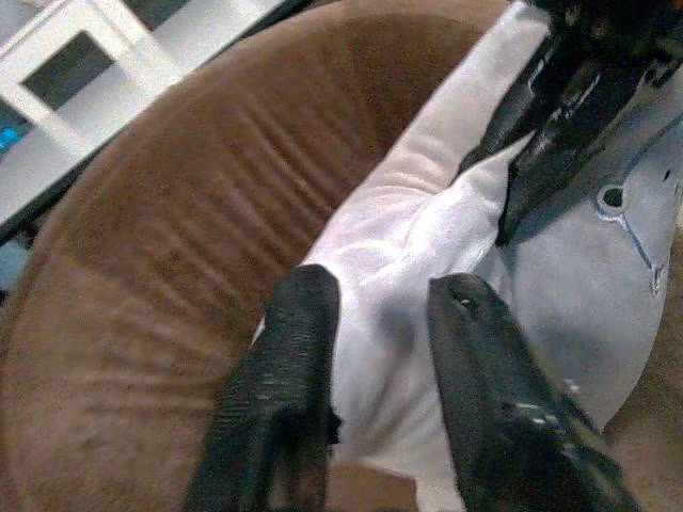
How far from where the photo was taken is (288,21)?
0.565 metres

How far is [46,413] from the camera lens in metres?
0.477

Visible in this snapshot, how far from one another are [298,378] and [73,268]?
0.580 meters

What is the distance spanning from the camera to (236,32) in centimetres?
63.8

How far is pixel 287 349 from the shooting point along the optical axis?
0.067 m

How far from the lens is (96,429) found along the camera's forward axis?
0.493 m

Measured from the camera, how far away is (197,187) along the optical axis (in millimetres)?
560

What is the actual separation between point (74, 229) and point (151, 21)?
2.673ft

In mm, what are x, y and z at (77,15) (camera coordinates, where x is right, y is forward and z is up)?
(-708, 1140, 639)

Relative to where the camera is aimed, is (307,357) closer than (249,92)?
Yes

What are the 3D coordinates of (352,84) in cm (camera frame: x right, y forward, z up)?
(0.9, 52.6, 20.9)

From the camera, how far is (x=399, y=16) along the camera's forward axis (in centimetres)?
49.6

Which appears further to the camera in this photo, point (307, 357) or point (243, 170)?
point (243, 170)

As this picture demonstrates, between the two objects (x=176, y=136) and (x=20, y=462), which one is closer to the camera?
(x=20, y=462)

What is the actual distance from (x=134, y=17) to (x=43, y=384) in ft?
3.542

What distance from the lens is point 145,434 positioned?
0.527 metres

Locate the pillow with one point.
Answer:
[394,245]
